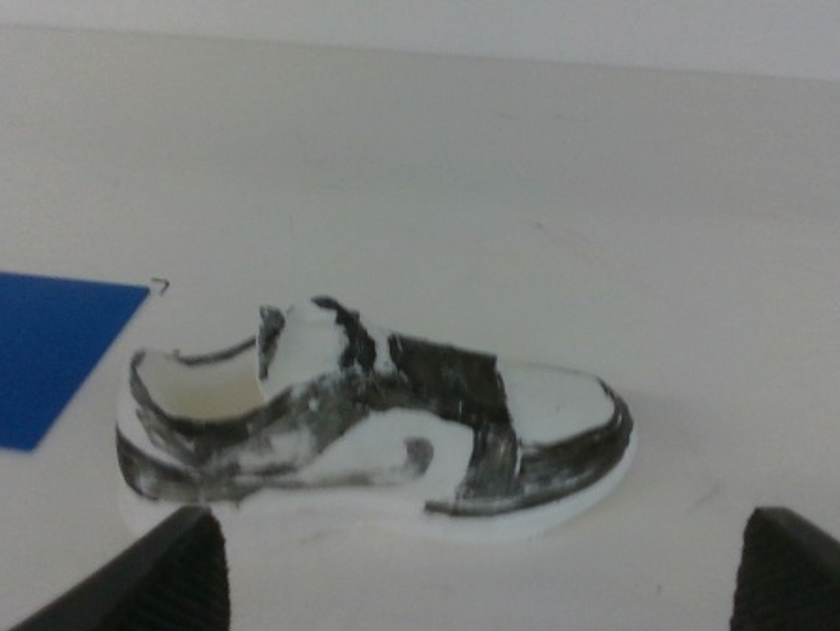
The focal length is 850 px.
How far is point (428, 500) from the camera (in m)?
0.27
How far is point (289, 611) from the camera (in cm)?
25.9
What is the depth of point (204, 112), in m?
0.52
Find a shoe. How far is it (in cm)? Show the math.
Location: (351, 411)
Edges: (125, 389), (630, 432)
Span in pixels = sqrt((630 - 125)**2 + (432 - 389)**2) = 507 px
Physical span ~ 16.5 cm
Depth = focal length * physical span / span in pixels = 850 * 16.5 / 507 = 27.7 cm
